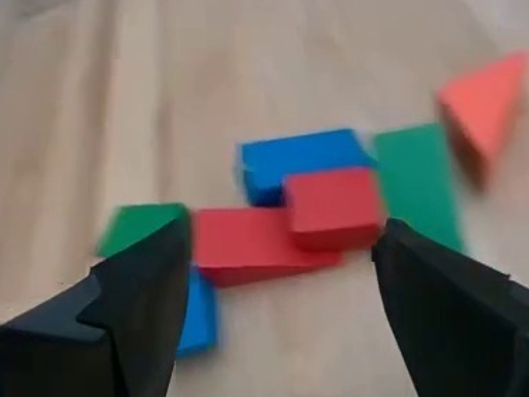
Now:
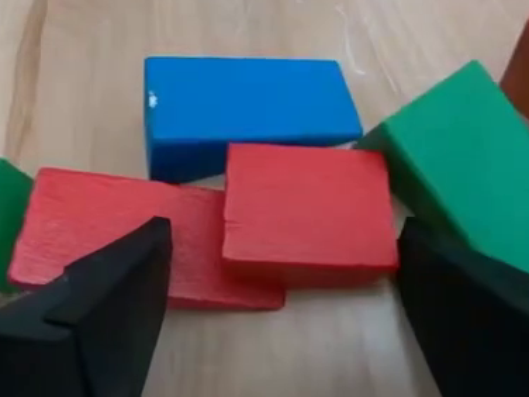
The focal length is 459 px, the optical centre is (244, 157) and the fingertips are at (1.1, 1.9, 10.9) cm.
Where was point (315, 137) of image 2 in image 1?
[338, 167]
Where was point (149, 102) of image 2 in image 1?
[248, 169]
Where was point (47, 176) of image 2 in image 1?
[203, 213]
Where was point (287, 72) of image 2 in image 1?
[322, 134]
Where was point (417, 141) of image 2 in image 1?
[390, 163]
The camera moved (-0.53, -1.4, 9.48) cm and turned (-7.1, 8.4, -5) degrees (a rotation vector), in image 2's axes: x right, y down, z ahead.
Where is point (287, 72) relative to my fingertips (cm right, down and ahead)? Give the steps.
Match in image 1: (322, 134)
Lens distortion: small
Corrected for the turn = (322, 134) rotated by (7.1, -8.4, 5) degrees = (259, 81)
Parallax in x = 259 - 287 = -28 px
Pixels from centre = 259 - 244 = 15 px
Depth = (focal length * move right - pixels from centre * move ahead) / parallax = (459 * (-0.53) - 15 * 9.48) / (-28) = (-243.27 - 142.2) / (-28) = -385.47 / (-28) = 13.8 cm
Right of the camera = (x - centre x) * depth / focal length = (287 - 244) * 13.8 / 459 = 1.3 cm
Down from the camera = (y - centre y) * depth / focal length = (72 - 157) * 13.8 / 459 = -2.6 cm
From the fingertips = (right, down, depth) - fingertips = (1.3, -2.6, 13.8) - (1.1, 1.9, 10.9) = (0.2, -4.5, 2.9) cm
Between the fingers? no
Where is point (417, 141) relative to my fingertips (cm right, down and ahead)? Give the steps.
Match in image 1: (390, 163)
Lens distortion: small
Corrected for the turn = (390, 163) rotated by (7.1, -8.4, 5) degrees = (321, 116)
Parallax in x = 321 - 417 = -96 px
Pixels from centre = 321 - 244 = 77 px
Depth = (focal length * move right - pixels from centre * move ahead) / parallax = (459 * (-0.53) - 77 * 9.48) / (-96) = (-243.27 - 729.96) / (-96) = -973.23 / (-96) = 10.1 cm
Right of the camera = (x - centre x) * depth / focal length = (417 - 244) * 10.1 / 459 = 3.8 cm
Down from the camera = (y - centre y) * depth / focal length = (141 - 157) * 10.1 / 459 = -0.4 cm
From the fingertips = (right, down, depth) - fingertips = (3.8, -0.4, 10.1) - (1.1, 1.9, 10.9) = (2.7, -2.3, -0.8) cm
Between the fingers? no
